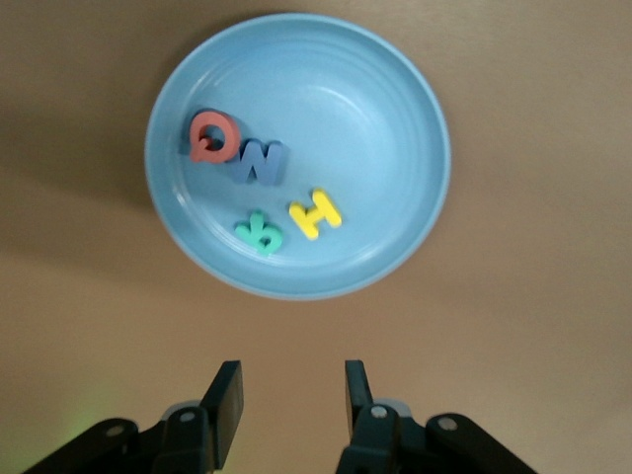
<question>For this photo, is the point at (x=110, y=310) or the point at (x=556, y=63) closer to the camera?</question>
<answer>point at (x=556, y=63)</answer>
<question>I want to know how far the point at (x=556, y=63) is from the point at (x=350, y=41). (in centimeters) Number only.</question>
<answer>13.3</answer>
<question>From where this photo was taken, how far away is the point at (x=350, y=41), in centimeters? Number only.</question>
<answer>21.5</answer>
